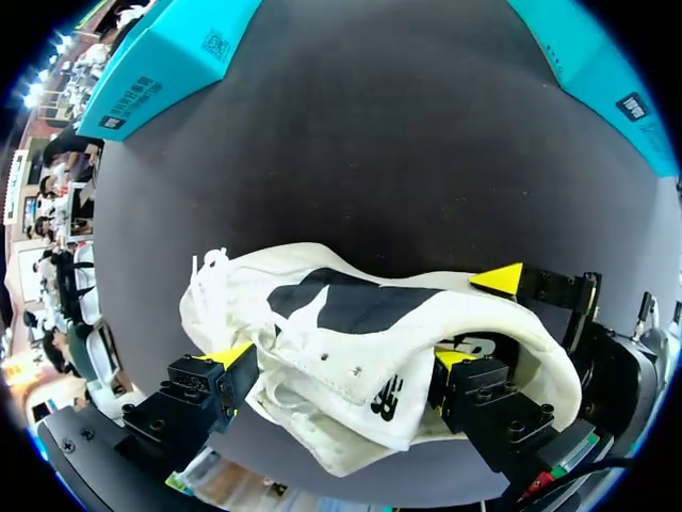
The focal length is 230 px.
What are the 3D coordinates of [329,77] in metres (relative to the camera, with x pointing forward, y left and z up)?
(0.160, 0.009, 0.173)

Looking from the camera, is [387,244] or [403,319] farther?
[387,244]

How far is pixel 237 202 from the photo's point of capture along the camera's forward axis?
0.196m

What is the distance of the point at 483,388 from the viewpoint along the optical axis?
0.058 m

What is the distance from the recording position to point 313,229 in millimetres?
180

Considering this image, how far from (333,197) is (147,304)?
343mm

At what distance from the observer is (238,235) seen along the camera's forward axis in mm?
199

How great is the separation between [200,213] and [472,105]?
0.947ft

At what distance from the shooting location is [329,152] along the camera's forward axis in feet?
0.556

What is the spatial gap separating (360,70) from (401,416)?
252 millimetres

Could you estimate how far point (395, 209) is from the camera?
0.534 feet

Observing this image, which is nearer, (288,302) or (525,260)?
(288,302)

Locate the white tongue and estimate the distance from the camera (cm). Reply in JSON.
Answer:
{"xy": [341, 368], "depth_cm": 7.6}

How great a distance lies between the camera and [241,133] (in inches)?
7.39

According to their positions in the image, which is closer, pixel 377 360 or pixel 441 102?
pixel 377 360

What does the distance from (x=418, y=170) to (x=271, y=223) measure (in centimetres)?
12.9

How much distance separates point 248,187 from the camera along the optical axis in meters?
0.191

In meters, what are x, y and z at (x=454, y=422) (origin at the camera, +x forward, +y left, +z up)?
(0.060, -0.043, -0.061)
